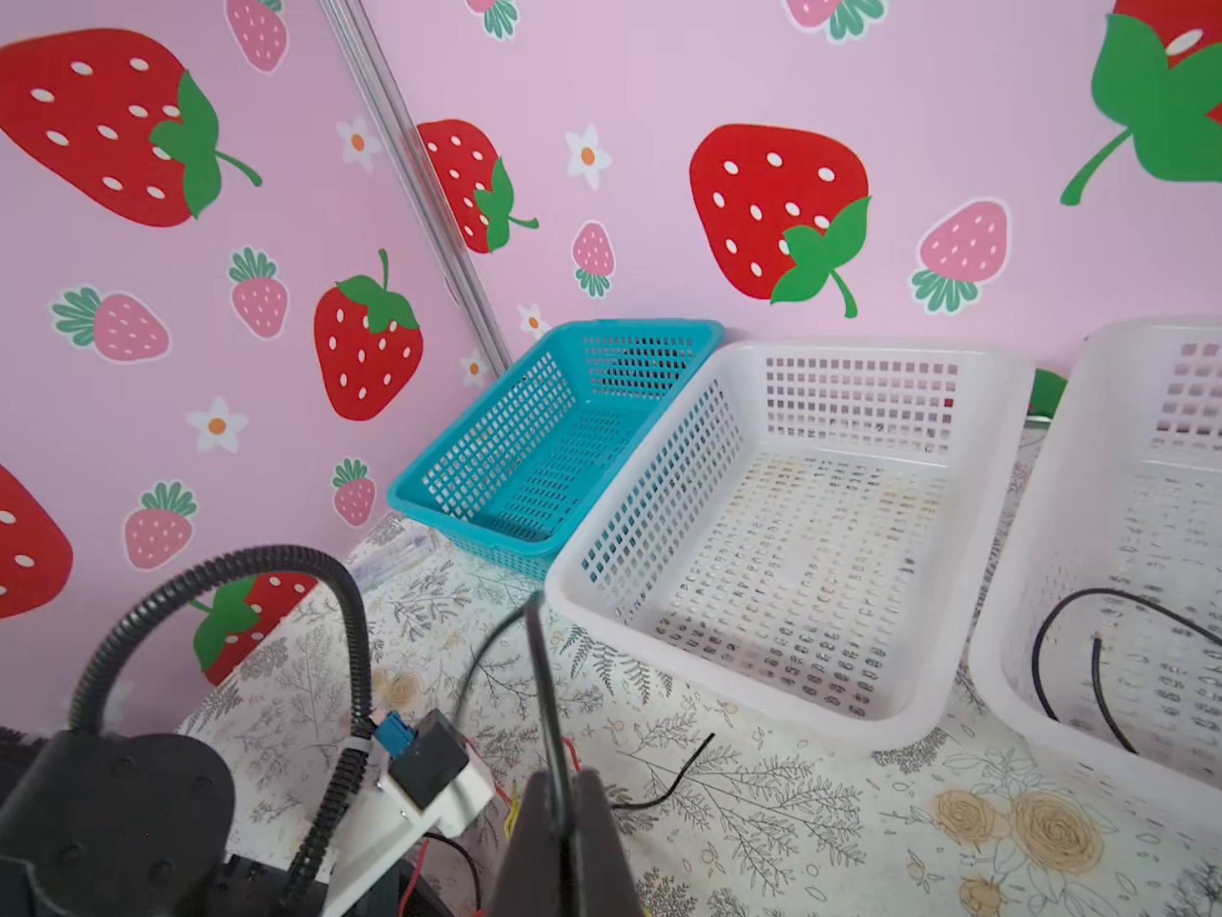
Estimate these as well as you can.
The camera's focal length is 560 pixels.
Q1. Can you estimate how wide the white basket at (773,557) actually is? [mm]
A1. 263

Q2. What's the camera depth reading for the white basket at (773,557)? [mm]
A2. 499

